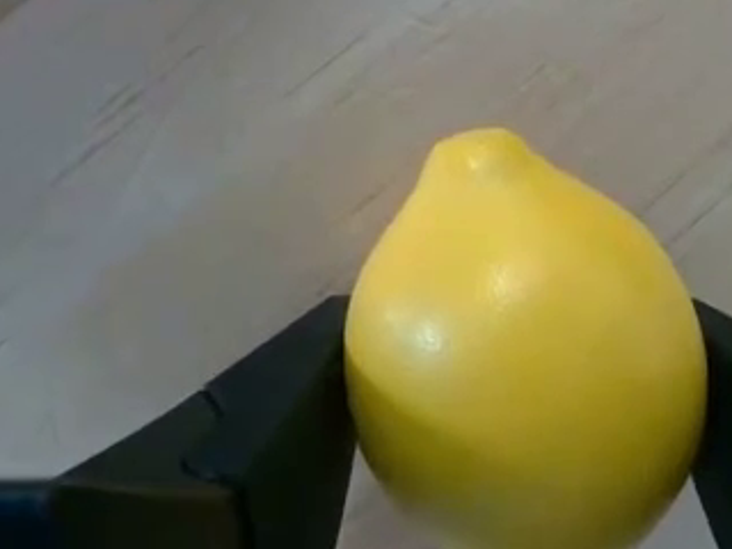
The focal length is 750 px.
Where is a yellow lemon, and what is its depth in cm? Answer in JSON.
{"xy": [522, 337], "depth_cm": 7.6}
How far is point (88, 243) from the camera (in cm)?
9.9
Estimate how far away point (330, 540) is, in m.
0.085
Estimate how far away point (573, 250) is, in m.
0.080
